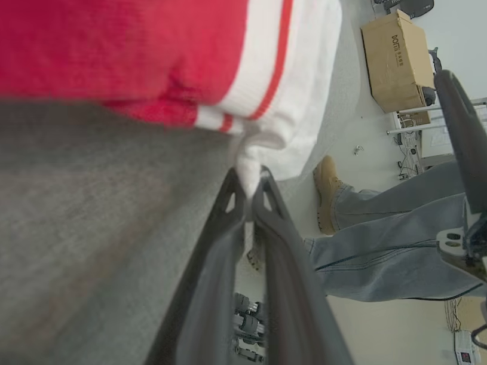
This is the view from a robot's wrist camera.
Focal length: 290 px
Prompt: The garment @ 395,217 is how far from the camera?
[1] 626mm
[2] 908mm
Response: [1]

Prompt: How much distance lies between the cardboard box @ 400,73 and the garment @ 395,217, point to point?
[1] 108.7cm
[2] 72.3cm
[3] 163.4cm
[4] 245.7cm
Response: [3]

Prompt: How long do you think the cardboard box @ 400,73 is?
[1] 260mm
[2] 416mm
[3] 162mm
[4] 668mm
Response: [4]

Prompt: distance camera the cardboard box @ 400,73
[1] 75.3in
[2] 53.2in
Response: [1]

